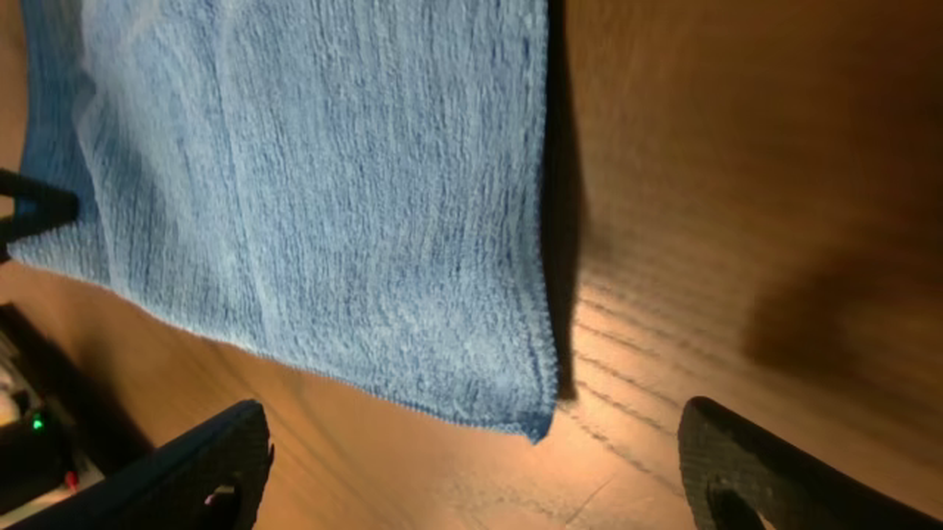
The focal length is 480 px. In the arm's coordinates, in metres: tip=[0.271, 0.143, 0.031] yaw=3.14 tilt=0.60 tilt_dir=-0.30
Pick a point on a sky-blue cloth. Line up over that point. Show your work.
Sky-blue cloth: at (289, 142)
Where the gripper would land: (561, 350)
Error right in the image ≈ -0.107 m
Error up in the image ≈ 0.056 m
Image right, in the arm's axes = (cos(yaw), sin(yaw)) = (cos(3.14), sin(3.14)) = (-1.000, 0.002)
Image up, in the arm's axes = (-sin(yaw), cos(yaw)) = (-0.002, -1.000)
Move = error right × image right + error up × image up = -0.107 × (-1.000, 0.002) + 0.056 × (-0.002, -1.000) = (0.107, -0.056) m
Target = tip + move = (0.271, 0.143) + (0.107, -0.056) = (0.378, 0.087) m
Distance to move = √(0.107² + (-0.056)²) = 0.121 m
Lined up before moving (within 0.02 m)? 0.121 ≥ 0.02, so no
